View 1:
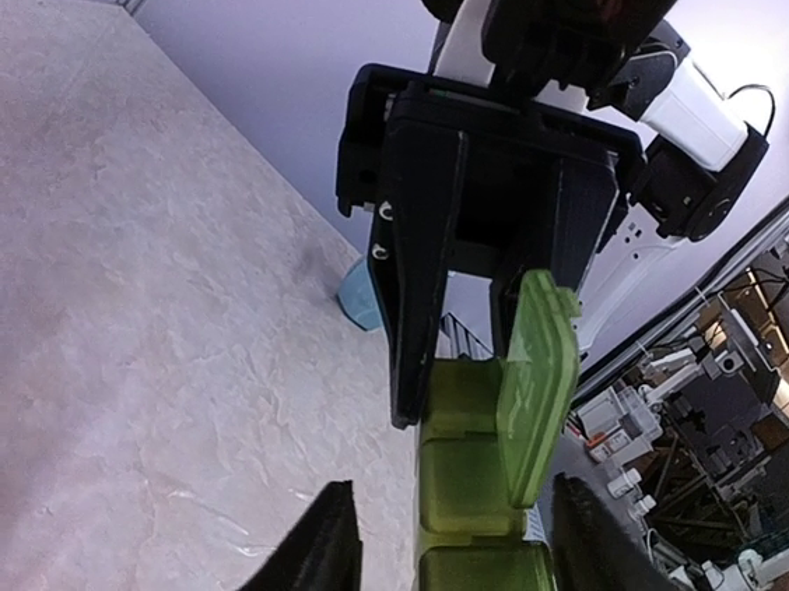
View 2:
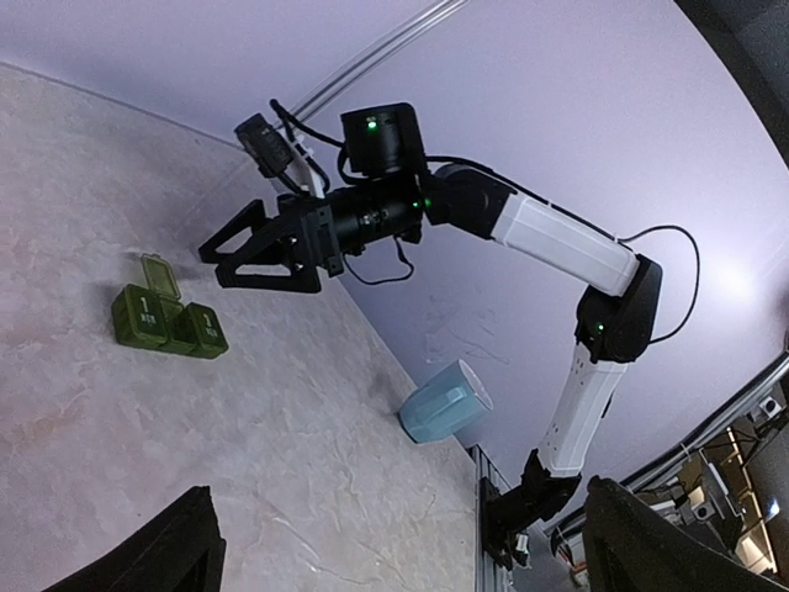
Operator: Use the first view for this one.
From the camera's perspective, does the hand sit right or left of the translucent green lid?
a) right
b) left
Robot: b
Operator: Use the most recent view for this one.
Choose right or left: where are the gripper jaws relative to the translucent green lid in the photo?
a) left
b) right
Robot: b
